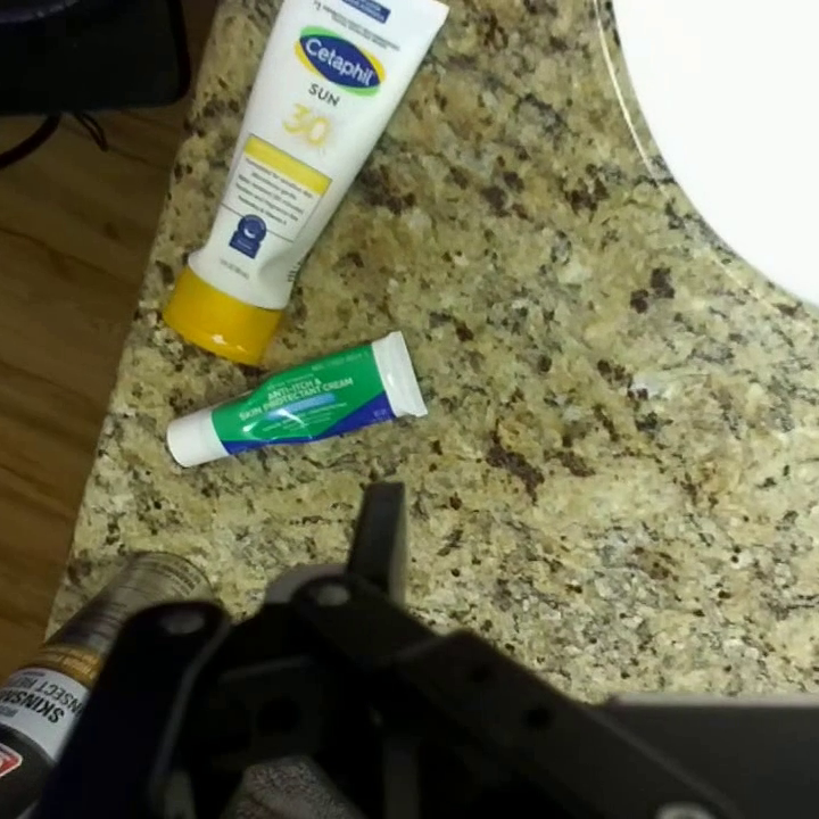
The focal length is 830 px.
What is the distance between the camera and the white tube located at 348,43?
31.3 centimetres.
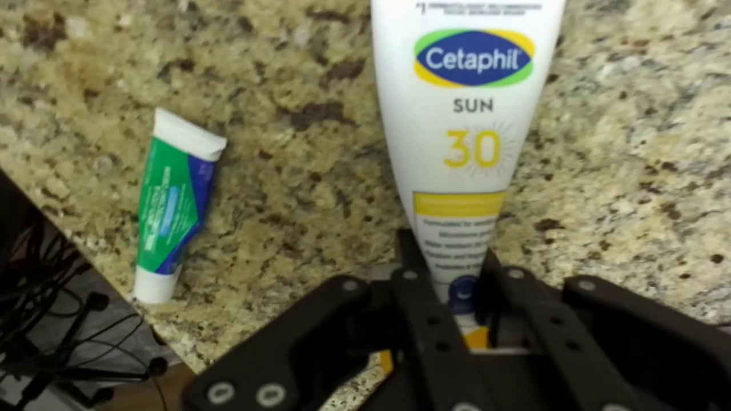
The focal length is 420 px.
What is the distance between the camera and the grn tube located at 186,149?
20.6 centimetres.
